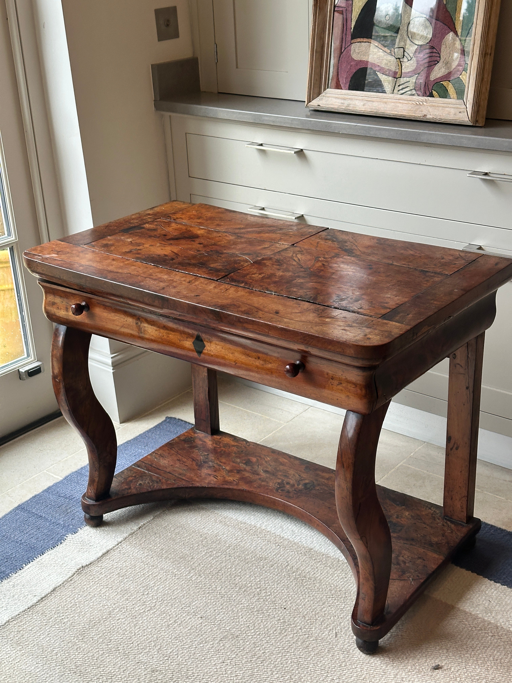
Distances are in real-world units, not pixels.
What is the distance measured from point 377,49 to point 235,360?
1.27m

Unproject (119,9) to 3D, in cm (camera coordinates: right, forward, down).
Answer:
(-45, 241, -110)

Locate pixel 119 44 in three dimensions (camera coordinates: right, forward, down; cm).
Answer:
(-46, 244, -100)

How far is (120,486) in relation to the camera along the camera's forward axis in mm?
2148

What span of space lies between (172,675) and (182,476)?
66 centimetres

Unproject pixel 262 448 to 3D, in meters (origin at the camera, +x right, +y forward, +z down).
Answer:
(0.02, 2.27, 0.33)

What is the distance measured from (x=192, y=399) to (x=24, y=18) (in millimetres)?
1432

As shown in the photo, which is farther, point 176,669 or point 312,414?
point 312,414

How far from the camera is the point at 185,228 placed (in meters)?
1.92

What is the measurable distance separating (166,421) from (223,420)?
21 centimetres

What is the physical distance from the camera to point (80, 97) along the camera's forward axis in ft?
7.69

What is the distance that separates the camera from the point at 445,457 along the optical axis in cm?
200

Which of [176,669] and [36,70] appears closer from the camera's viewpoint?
[176,669]

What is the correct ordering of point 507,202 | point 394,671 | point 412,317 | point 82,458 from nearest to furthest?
point 412,317 → point 394,671 → point 507,202 → point 82,458

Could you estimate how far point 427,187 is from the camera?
2145 millimetres

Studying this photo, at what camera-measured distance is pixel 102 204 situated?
2498mm

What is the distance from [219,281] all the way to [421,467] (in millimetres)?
1147

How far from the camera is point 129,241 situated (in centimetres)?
184

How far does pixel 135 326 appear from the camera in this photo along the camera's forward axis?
5.53 ft

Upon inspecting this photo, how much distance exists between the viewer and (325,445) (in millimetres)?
2500

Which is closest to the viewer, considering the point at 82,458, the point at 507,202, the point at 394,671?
the point at 394,671

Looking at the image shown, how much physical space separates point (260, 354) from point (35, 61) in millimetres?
1442

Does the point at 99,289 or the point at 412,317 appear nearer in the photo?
the point at 412,317
